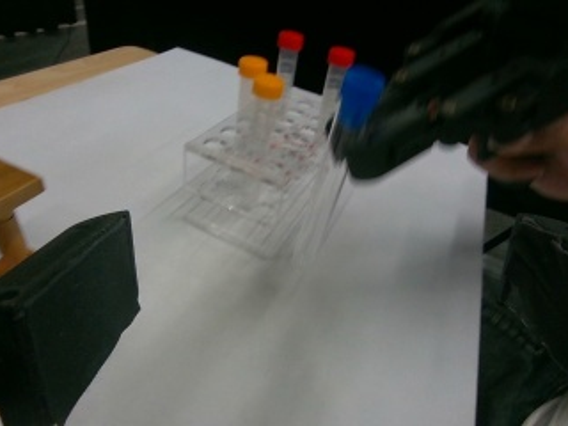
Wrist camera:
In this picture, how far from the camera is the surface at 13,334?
5.4 cm.
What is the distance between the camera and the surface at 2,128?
37.4 cm.
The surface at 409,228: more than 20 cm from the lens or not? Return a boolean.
True
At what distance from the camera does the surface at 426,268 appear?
32.2 cm.
